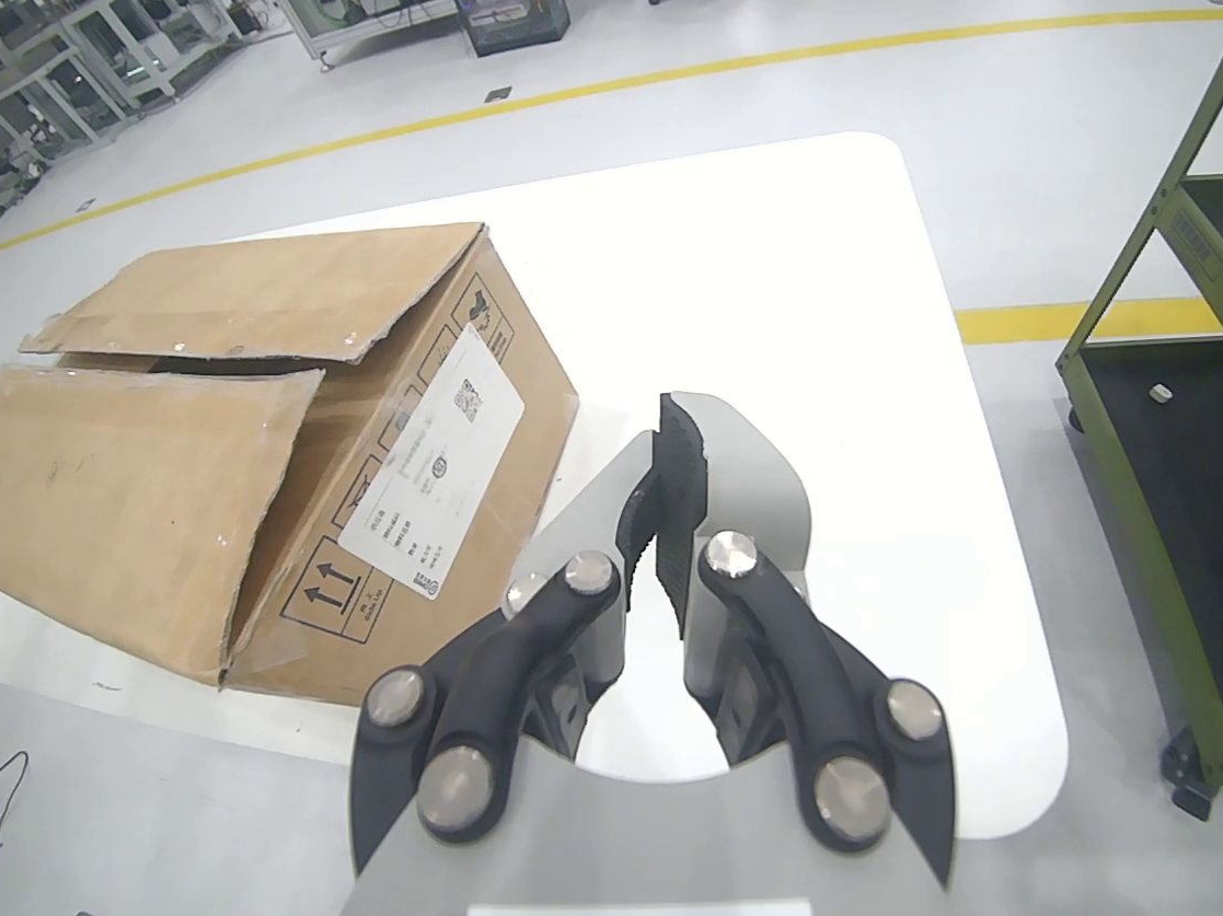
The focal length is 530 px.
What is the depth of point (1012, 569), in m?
0.28
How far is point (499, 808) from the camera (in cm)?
5.7
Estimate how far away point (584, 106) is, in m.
2.07
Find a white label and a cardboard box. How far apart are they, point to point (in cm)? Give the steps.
White label: pixel (411, 520), depth ≈ 26.4 cm
Cardboard box: pixel (279, 464), depth ≈ 20.8 cm
Difference across the image ≈ 4.1 cm
Depth difference = 26.4 − 20.8 = 5.6 cm
Distance = √(difference across the image² + depth difference²) = √(4.1² + 5.6²) = 6.9 cm
